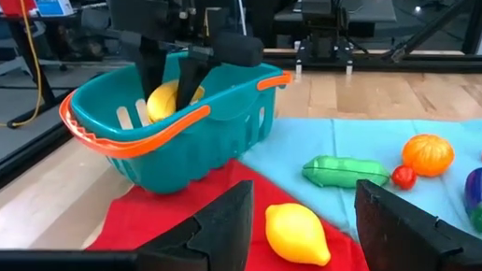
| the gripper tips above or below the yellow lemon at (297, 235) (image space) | above |
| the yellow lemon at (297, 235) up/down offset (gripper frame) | down 8.9 centimetres |
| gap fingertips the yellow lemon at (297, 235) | 13.0 centimetres |
